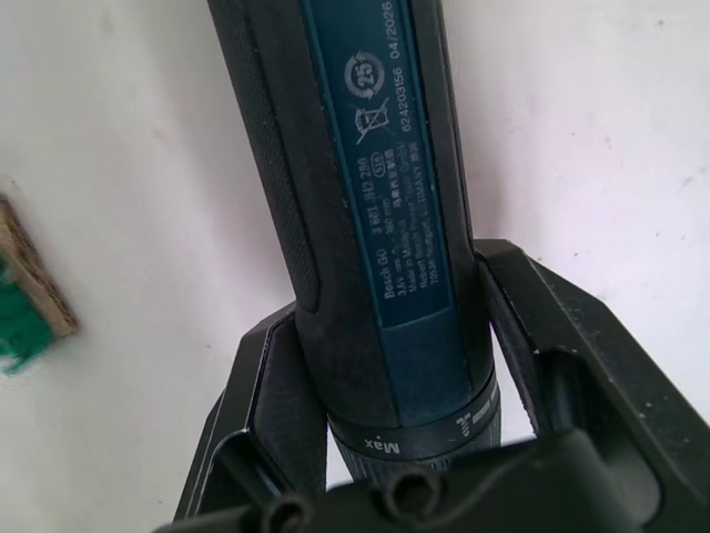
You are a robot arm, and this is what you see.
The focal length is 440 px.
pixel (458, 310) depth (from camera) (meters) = 0.079
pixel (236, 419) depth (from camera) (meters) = 0.066
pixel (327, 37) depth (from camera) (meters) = 0.060
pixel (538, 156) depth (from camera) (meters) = 0.098
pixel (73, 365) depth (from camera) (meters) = 0.133
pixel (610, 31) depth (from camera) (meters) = 0.088
